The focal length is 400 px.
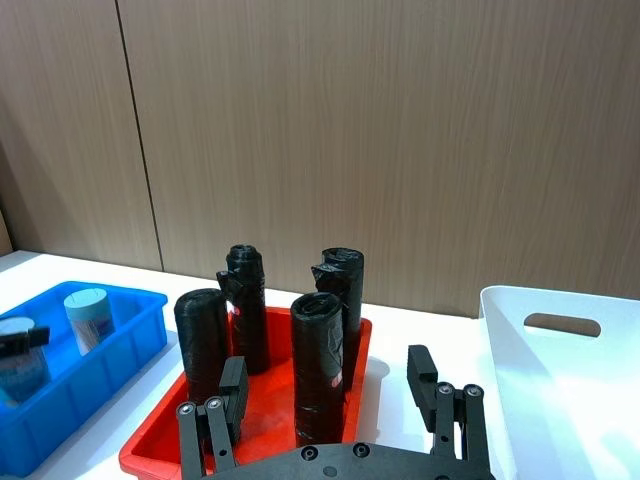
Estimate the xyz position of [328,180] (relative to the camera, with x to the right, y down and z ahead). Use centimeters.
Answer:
(1.5, -9.0, 59.1)

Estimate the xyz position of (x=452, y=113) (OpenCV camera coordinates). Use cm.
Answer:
(17.2, -16.3, 50.4)

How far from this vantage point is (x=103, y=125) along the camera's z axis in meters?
0.675

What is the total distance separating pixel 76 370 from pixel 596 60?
646 millimetres

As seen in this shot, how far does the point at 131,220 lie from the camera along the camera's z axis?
0.729 meters

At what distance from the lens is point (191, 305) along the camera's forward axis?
0.325 metres

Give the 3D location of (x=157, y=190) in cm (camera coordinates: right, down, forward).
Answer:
(-28.2, -8.8, 68.8)

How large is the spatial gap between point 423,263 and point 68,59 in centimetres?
66.7

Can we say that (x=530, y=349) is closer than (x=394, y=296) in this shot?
Yes

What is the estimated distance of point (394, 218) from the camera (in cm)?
58.2

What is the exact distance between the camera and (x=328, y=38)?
0.520 m

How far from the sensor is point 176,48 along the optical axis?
1.939 feet

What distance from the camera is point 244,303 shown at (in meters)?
0.443

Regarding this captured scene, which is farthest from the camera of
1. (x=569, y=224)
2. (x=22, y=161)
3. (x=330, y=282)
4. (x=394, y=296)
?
(x=22, y=161)

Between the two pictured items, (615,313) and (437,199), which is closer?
(615,313)

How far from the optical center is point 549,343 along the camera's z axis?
1.507 ft

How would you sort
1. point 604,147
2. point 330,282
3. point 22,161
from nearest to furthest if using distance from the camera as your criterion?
point 330,282
point 604,147
point 22,161

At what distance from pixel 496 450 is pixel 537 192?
1.059ft

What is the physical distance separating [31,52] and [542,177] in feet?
2.708

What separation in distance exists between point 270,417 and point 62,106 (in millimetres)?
640

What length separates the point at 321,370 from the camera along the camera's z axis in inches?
13.05

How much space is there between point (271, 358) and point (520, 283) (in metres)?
0.366

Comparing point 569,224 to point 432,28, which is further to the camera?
point 569,224
